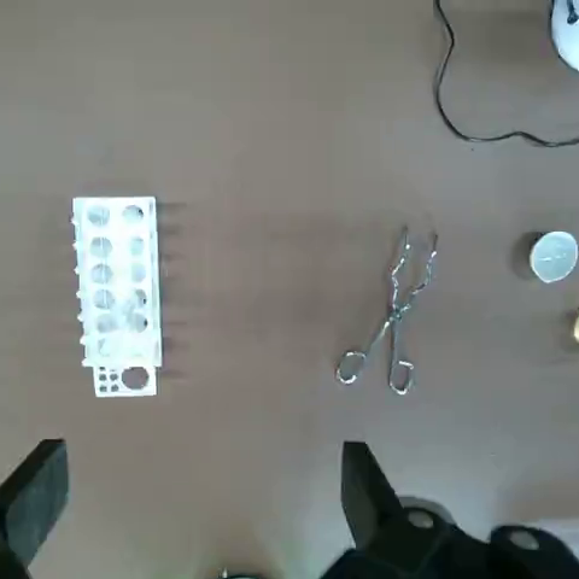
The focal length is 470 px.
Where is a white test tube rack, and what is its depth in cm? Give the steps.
Location: (116, 294)
Edges: (113, 196), (122, 395)
Size in the image = √((122 − 113)² + (395 − 196)²) = 199 px
True size ≈ 22.3 cm
Distance from the camera = focal length × true size / size in the image = 470 × 22.3 / 199 = 52.7 cm
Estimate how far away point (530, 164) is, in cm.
61.0
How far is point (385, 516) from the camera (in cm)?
10.2
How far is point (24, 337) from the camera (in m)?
0.61
